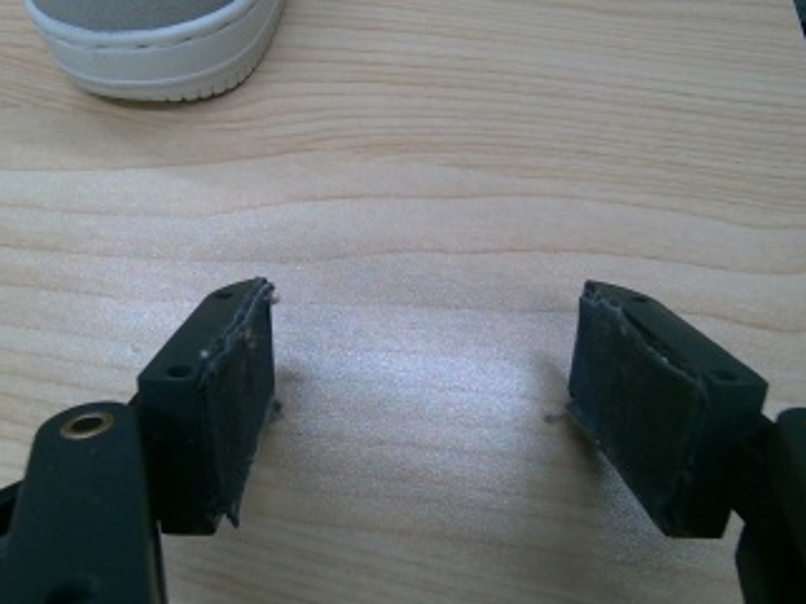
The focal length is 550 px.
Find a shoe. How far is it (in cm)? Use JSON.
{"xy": [142, 49], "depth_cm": 12.7}
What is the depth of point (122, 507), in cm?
5.0
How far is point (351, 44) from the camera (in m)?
0.158
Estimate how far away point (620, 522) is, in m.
0.097
